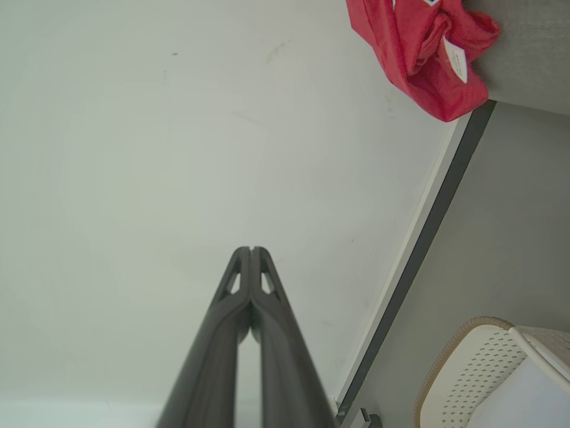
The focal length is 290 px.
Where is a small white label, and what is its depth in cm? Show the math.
Pixel: (455, 52)
Edge pixels: (452, 44), (466, 82)
Size in pixels = sqrt((466 - 452)^2 + (82 - 44)^2) = 40 px
Actual size ≈ 2.9 cm
Distance from the camera = focal length * actual size / size in pixels = 290 * 2.9 / 40 = 21.0 cm
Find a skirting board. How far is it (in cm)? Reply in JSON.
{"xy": [462, 135], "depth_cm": 55.3}
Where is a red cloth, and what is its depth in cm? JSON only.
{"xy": [405, 28], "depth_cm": 23.0}
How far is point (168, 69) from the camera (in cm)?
48.6
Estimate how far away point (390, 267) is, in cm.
71.3
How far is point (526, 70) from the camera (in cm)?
19.9
